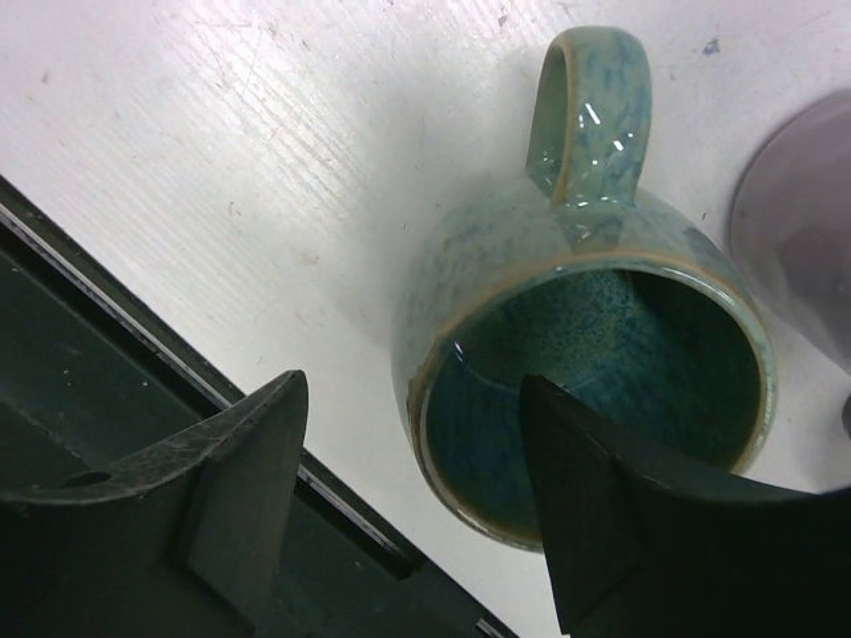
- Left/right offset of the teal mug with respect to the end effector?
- Right: 7.3 centimeters
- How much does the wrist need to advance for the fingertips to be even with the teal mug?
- 4.5 centimeters
